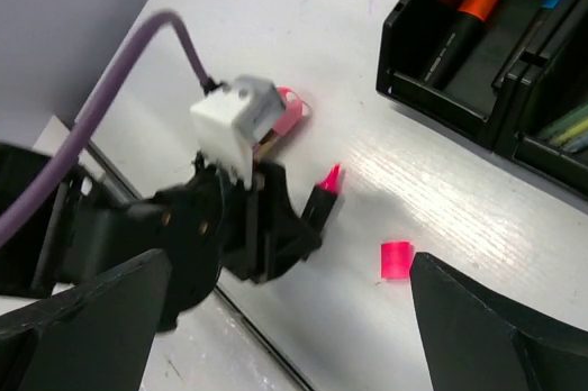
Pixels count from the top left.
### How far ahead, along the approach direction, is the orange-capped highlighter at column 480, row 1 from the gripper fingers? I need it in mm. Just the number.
300

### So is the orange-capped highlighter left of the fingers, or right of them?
right

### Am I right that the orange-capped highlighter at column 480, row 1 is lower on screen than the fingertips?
no

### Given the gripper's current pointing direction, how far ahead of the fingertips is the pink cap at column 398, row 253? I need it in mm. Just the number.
129

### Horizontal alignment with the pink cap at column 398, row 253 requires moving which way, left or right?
right

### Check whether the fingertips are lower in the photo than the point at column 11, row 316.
no

